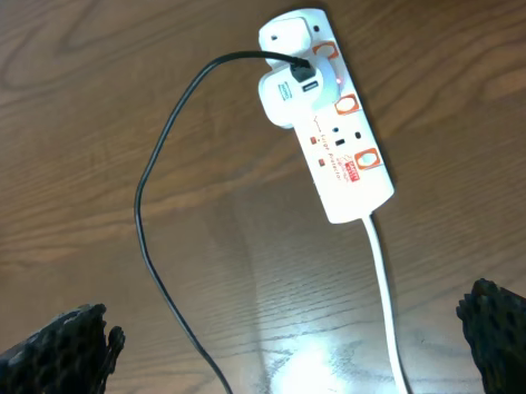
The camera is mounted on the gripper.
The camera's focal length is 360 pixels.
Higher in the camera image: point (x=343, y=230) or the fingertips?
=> In the camera image, point (x=343, y=230) appears higher than the fingertips.
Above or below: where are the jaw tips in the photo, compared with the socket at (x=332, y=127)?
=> In the photo, the jaw tips are below the socket at (x=332, y=127).
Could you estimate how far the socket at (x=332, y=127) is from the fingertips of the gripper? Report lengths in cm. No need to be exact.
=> About 27 cm from the socket at (x=332, y=127).
